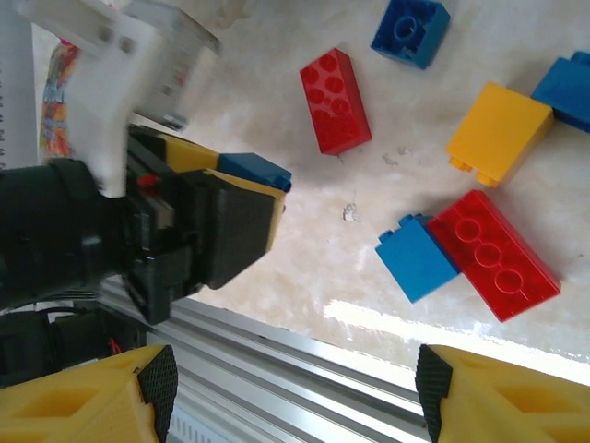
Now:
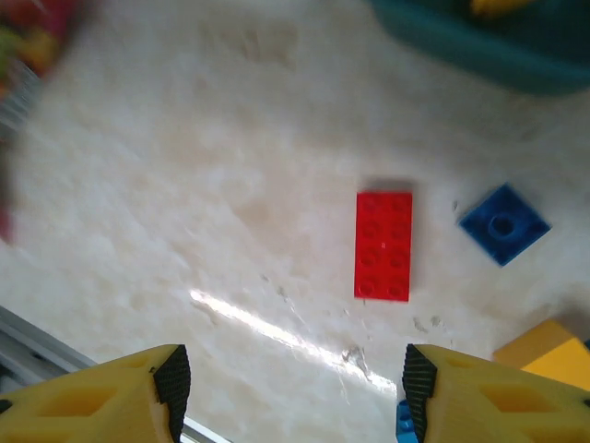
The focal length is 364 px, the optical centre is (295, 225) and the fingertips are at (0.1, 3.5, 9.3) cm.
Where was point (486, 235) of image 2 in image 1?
[395, 45]
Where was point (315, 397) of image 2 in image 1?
[331, 263]
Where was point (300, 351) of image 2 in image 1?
[310, 227]
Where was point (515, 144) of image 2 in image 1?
out of view
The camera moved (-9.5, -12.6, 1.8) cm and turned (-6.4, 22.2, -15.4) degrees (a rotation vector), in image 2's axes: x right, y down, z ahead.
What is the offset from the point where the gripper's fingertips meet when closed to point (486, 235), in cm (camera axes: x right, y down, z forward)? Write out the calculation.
Same point in image 1: (395, 45)
Lens distortion: small
Corrected for the turn = (395, 45) rotated by (6.4, -22.2, 15.4) degrees = (304, 18)
Disparity in y = 18 - 235 = -217 px
Pixels from centre = 18 - 225 = -207 px
Depth = (focal length · move down - pixels from centre · move ahead) / disparity = (364 · (-12.6) - (-207) · 1.8) / (-217) = (-4586.4 - (-372.6)) / (-217) = -4213.8 / (-217) = 19.4 cm
Right of the camera = (x - centre x) · depth / focal length = (486 - 295) · 19.4 / 364 = 10.2 cm
Down from the camera = (y - centre y) · depth / focal length = (235 - 225) · 19.4 / 364 = 0.5 cm
Offset = (right, down, depth) - fingertips = (10.2, 0.5, 19.4) - (0.1, 3.5, 9.3) = (10.1, -3.0, 10.1) cm
Between the fingers? no
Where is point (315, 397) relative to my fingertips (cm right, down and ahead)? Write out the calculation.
Same point in image 1: (331, 263)
Lens distortion: small
Corrected for the turn = (331, 263) rotated by (6.4, -22.2, 15.4) degrees = (182, 212)
Disparity in y = 212 - 397 = -185 px
Pixels from centre = 212 - 225 = -13 px
Depth = (focal length · move down - pixels from centre · move ahead) / disparity = (364 · (-12.6) - (-13) · 1.8) / (-185) = (-4586.4 - (-23.4)) / (-185) = -4563 / (-185) = 24.7 cm
Right of the camera = (x - centre x) · depth / focal length = (315 - 295) · 24.7 / 364 = 1.4 cm
Down from the camera = (y - centre y) · depth / focal length = (397 - 225) · 24.7 / 364 = 11.7 cm
Offset = (right, down, depth) - fingertips = (1.4, 11.7, 24.7) - (0.1, 3.5, 9.3) = (1.3, 8.2, 15.4) cm
Between the fingers? no
